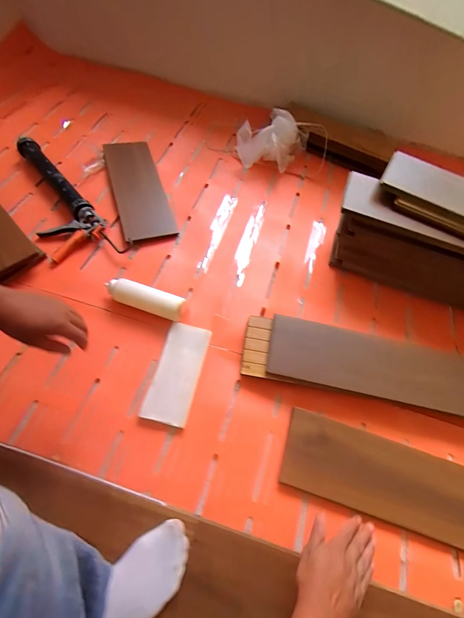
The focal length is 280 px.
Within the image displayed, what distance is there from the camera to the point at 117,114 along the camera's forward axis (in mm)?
1031

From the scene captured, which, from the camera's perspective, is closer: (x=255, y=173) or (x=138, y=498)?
(x=138, y=498)

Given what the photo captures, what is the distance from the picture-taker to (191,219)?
0.867 meters

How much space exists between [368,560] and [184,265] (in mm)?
737

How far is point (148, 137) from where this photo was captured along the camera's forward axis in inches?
40.82

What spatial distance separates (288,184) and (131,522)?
40.60 inches

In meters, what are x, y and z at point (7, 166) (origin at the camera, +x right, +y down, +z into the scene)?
(-0.750, -0.476, 0.919)

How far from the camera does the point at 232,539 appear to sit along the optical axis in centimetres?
50.6

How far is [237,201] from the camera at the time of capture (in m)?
0.947

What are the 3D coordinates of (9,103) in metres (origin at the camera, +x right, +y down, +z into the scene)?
(-0.815, -0.754, 1.009)

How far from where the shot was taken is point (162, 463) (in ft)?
1.866

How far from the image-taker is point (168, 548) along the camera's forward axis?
47.2 cm

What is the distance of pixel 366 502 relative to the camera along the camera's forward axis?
547 millimetres

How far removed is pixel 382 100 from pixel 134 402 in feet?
4.247

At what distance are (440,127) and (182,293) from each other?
1348 mm

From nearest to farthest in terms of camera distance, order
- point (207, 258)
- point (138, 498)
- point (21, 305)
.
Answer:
point (21, 305), point (138, 498), point (207, 258)

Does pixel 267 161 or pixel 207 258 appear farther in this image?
pixel 267 161

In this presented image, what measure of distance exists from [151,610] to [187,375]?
38.0cm

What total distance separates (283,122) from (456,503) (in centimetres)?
111.0

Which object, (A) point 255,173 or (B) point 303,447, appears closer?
(B) point 303,447

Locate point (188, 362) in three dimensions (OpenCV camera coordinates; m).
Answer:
(-0.103, 0.127, 0.656)

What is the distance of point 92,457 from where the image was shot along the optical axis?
0.567 metres

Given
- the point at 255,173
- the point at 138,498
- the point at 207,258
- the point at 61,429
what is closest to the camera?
the point at 138,498
